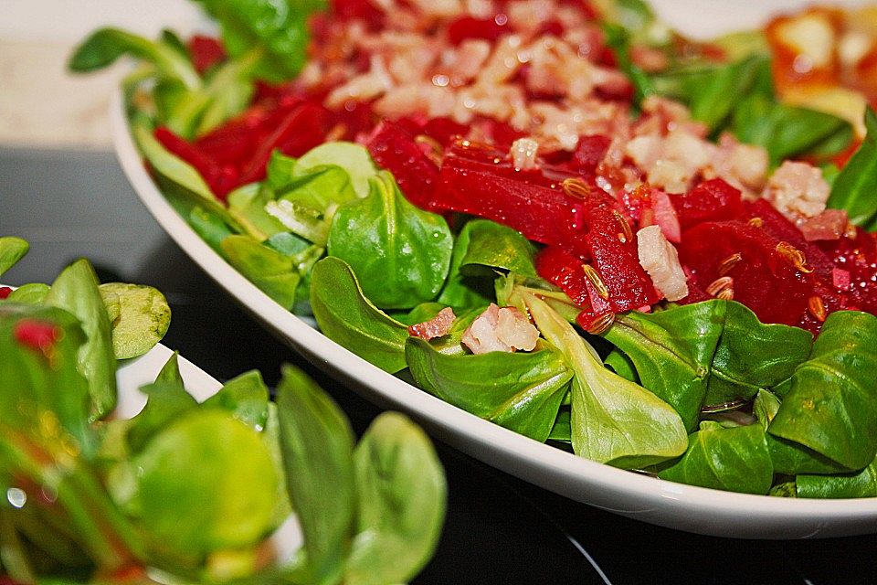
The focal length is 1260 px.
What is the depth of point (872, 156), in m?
0.30
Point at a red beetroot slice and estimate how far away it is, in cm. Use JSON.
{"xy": [509, 197], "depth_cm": 27.0}
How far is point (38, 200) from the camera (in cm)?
36.4
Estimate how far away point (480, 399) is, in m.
0.25
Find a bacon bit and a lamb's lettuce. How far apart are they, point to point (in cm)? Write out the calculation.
Bacon bit: at (501, 331), depth ≈ 25.4 cm
Lamb's lettuce: at (609, 404), depth ≈ 24.7 cm
Gap in the image plane ≈ 2.5 cm
Depth gap = 25.4 − 24.7 = 0.7 cm
Straight-line distance = √(gap in the image plane² + depth gap²) = √(2.5² + 0.7²) = 2.6 cm
